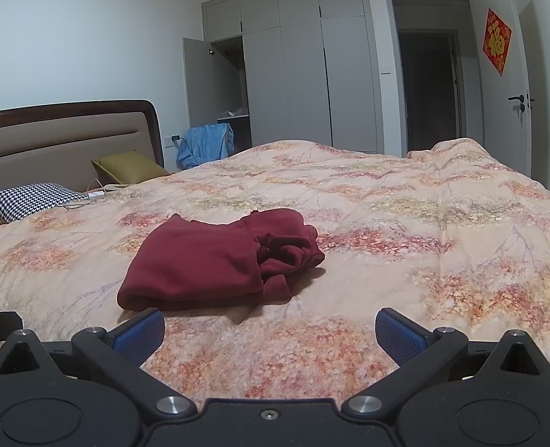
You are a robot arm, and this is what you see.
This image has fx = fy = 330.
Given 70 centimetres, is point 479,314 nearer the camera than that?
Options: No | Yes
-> Yes
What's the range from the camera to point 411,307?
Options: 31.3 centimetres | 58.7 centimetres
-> 31.3 centimetres
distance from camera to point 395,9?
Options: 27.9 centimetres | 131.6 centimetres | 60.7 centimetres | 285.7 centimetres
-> 285.7 centimetres
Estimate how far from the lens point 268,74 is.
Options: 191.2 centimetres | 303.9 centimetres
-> 303.9 centimetres
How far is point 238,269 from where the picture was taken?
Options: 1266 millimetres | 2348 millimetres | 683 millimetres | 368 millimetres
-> 368 millimetres
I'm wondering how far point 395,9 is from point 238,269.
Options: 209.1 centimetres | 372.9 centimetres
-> 372.9 centimetres
